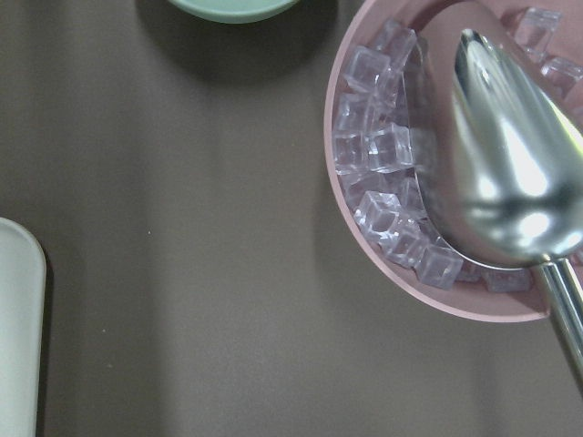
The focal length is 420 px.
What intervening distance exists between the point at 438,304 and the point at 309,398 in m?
0.145

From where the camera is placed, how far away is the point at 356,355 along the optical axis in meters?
0.314

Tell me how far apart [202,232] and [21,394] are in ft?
0.546

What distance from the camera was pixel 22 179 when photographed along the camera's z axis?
0.281 metres

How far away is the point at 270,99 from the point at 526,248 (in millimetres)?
187

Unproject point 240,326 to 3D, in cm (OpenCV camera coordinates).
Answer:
(-3.8, 7.9, 30.3)

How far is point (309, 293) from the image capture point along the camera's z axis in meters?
0.308

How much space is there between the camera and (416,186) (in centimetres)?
24.5

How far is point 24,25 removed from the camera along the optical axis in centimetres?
27.6

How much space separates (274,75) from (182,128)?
0.074 m

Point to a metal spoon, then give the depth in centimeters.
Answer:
[437,182], 23.4 centimeters

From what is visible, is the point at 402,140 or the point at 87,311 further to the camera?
the point at 87,311

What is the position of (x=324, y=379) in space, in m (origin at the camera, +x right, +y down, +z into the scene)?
(0.024, 0.120, 0.313)

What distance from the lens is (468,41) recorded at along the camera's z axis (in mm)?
227

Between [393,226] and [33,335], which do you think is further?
[33,335]

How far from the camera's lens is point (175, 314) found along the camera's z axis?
298 millimetres

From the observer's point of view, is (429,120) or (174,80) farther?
(174,80)

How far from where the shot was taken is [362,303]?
0.313 metres
